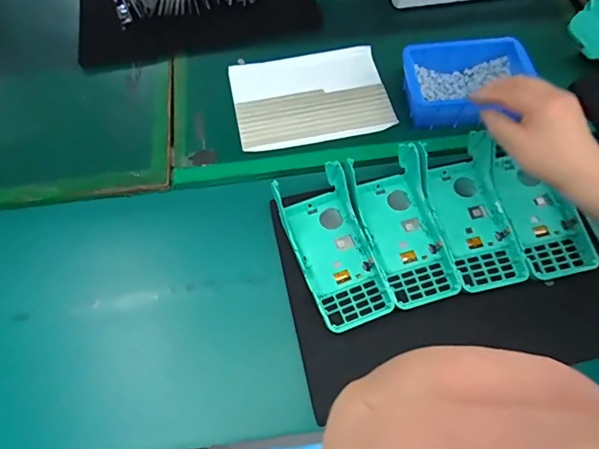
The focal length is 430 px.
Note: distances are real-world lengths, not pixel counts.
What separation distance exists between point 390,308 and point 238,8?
470 mm

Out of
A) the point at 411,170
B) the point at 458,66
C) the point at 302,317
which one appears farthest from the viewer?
the point at 458,66

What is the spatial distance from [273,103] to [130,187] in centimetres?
21.3

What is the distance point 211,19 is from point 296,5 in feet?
0.398

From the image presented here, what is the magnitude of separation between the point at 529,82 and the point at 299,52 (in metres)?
0.306

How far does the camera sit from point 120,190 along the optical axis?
1.697 feet

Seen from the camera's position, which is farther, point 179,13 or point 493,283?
point 179,13

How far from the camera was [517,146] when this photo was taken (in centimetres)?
39.6

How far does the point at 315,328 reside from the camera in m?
0.442

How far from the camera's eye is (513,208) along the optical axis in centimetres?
48.9

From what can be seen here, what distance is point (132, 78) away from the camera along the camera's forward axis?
58.1 centimetres

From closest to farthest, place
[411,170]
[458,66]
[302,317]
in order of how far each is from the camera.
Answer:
[302,317] → [411,170] → [458,66]

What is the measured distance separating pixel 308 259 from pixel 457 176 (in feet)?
0.681

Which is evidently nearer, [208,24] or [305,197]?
[305,197]

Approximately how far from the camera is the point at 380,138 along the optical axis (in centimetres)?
53.5

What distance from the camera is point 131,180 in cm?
52.2

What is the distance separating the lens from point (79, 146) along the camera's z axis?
0.542 m

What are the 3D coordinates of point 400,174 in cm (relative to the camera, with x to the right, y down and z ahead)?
(11.9, -5.9, 50.3)

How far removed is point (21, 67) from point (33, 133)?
0.129 m

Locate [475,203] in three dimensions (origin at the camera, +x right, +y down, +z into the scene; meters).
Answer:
(0.203, -0.024, 0.495)

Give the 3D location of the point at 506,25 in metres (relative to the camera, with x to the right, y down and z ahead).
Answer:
(0.319, -0.308, 0.659)

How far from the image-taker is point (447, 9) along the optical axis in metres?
0.644

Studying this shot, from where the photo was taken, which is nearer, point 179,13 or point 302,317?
point 302,317
